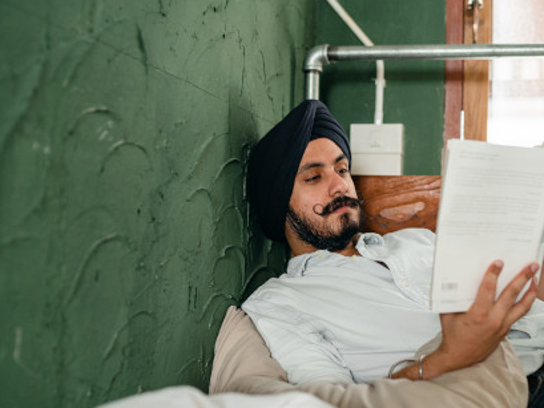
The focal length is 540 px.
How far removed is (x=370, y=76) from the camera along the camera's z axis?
189cm

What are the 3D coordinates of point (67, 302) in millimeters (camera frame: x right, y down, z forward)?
(-250, 121, 681)

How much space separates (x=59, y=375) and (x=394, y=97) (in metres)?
1.51

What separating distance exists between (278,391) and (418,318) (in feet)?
1.35

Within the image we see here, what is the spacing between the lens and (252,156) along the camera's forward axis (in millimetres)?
1317

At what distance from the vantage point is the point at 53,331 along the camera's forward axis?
66 centimetres

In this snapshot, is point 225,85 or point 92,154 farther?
point 225,85

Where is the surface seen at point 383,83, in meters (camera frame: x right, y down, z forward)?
(0.39, -0.43, 1.86)

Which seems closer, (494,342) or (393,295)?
(494,342)

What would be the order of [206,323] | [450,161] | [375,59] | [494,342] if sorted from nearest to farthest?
[450,161] → [494,342] → [206,323] → [375,59]

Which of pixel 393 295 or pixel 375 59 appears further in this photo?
pixel 375 59

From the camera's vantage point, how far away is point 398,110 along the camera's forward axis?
6.16ft

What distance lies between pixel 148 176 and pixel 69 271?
0.22 meters

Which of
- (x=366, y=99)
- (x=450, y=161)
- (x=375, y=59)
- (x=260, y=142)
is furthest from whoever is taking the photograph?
(x=366, y=99)

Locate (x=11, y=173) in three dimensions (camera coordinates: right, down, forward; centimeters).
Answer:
(-27, -3, 59)

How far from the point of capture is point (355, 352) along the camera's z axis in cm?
107

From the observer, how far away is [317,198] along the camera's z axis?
1336 millimetres

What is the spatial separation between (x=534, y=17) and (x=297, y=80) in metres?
0.91

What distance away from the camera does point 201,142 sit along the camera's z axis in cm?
105

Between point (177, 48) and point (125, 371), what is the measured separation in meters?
0.54

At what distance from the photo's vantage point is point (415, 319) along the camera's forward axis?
3.58 ft

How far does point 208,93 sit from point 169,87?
6.4 inches

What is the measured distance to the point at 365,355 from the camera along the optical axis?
107cm
